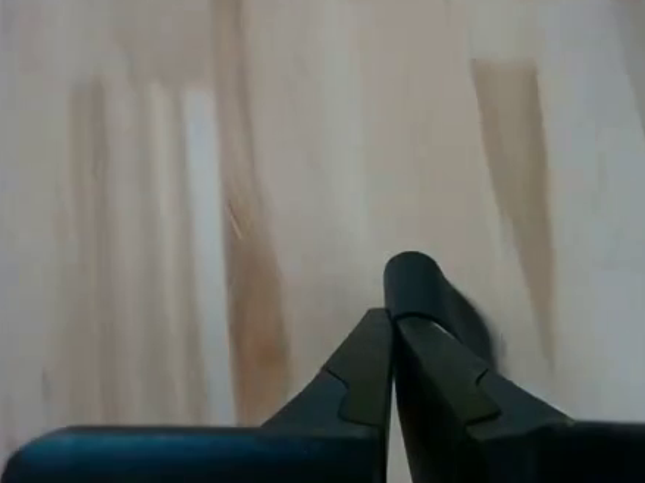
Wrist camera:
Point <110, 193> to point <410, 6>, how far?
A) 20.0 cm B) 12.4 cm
B
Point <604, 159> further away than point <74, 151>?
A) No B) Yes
B
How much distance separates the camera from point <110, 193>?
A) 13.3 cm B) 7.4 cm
A
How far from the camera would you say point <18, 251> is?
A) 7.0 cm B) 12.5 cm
B
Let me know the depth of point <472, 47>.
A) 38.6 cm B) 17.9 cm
B
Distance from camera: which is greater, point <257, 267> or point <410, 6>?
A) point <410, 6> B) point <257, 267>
A
